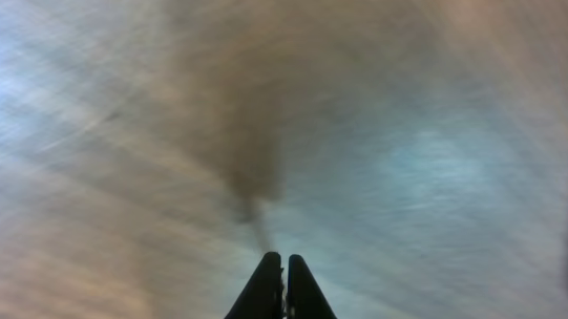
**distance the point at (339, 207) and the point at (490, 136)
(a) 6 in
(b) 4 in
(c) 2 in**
c

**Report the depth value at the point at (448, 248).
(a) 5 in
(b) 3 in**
a

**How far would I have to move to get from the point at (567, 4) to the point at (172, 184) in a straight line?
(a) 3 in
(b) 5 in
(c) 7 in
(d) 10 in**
b

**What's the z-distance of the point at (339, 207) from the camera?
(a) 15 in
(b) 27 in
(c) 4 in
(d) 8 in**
c

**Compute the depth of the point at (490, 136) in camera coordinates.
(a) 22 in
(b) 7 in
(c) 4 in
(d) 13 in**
c

